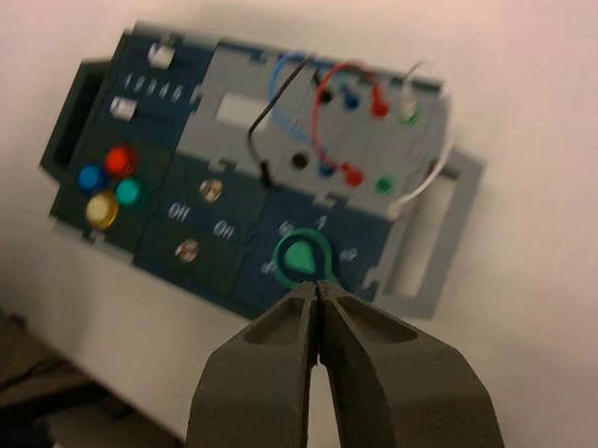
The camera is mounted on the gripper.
What depth does the camera see the box @ (178, 168) at? Roughly is fine. Don't use digits.

thirty-five centimetres

